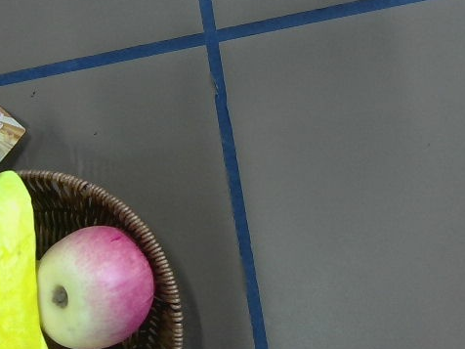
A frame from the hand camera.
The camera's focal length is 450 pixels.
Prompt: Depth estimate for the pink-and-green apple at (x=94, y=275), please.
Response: 288 millimeters

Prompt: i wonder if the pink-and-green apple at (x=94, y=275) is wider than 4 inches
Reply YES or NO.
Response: NO

